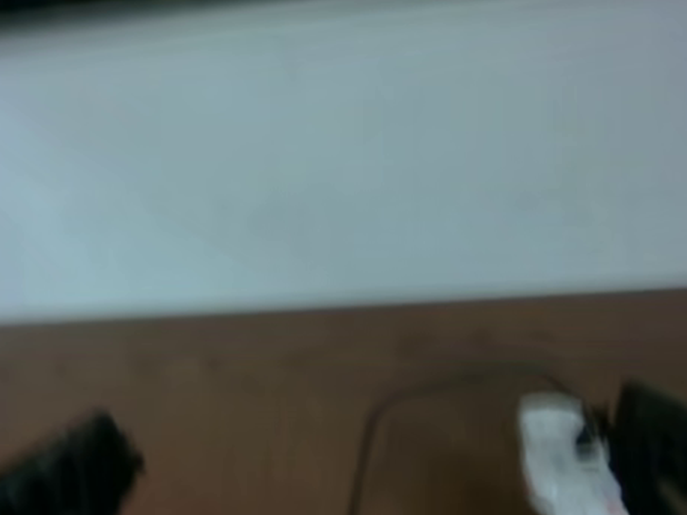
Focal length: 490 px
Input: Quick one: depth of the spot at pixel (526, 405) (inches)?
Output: It's 20 in away.
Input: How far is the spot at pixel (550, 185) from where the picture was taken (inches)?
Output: I'd estimate 23 in.
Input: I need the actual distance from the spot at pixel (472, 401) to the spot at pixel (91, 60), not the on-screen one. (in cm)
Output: Close to 55 cm.
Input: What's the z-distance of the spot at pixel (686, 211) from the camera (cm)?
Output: I'd say 58 cm.
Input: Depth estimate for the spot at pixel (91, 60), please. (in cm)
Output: About 53 cm.
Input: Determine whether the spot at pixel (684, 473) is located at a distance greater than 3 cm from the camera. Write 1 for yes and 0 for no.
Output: 1
